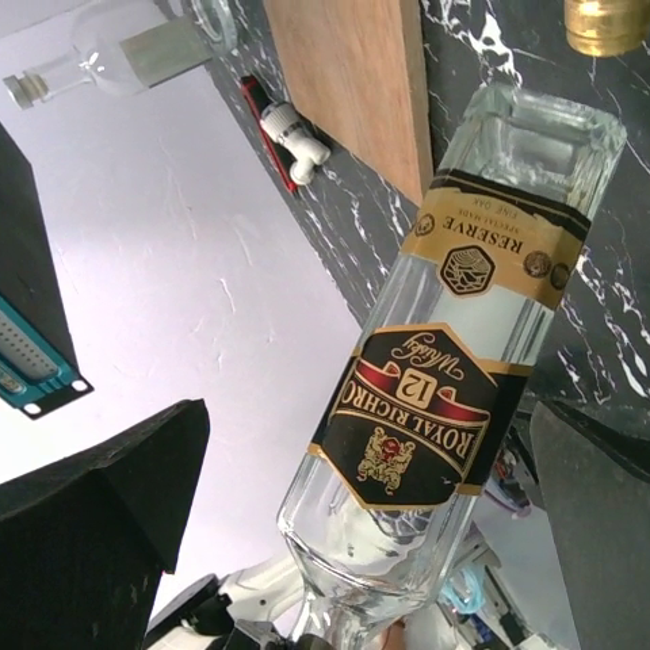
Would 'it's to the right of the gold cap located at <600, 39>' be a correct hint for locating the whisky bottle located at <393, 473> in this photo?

No

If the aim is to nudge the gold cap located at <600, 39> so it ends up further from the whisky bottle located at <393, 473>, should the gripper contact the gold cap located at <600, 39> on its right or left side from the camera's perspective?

Left

